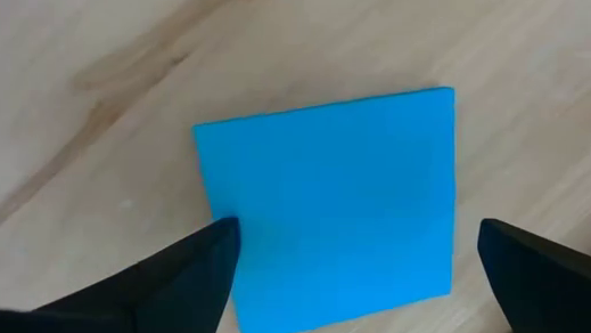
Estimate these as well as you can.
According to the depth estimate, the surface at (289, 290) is 4.5 inches from the camera.
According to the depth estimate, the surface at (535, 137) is 4.7 inches from the camera.
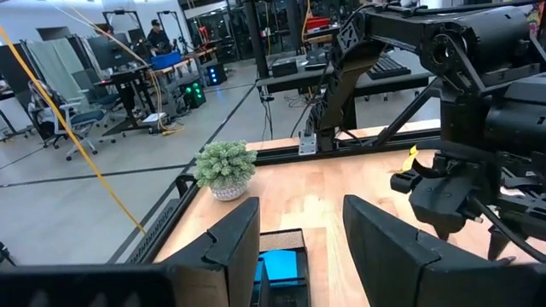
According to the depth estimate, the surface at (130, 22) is 196.1 inches from the camera.
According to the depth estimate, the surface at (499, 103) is 9.3 inches from the camera.
